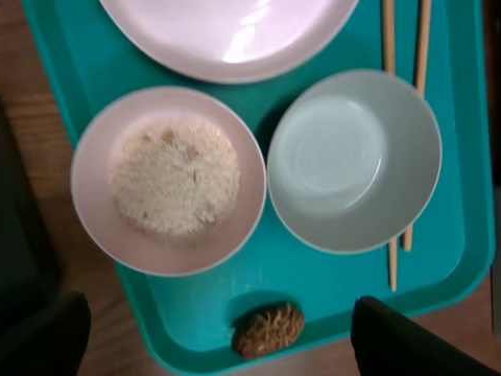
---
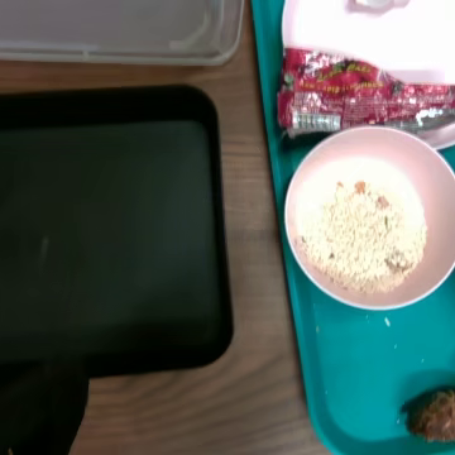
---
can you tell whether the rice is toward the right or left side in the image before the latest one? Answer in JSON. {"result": "left"}
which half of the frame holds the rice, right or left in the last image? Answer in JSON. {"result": "right"}
